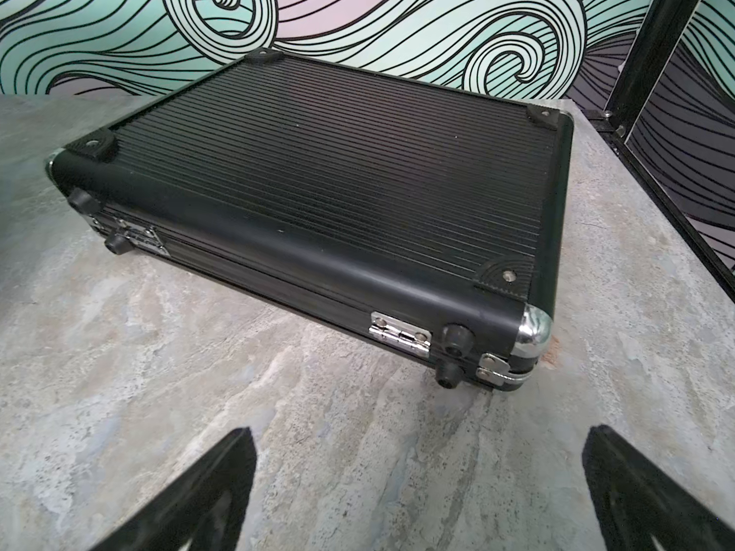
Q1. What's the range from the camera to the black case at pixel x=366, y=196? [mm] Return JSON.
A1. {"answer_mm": 193}

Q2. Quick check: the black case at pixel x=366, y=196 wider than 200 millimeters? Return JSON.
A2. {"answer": true}

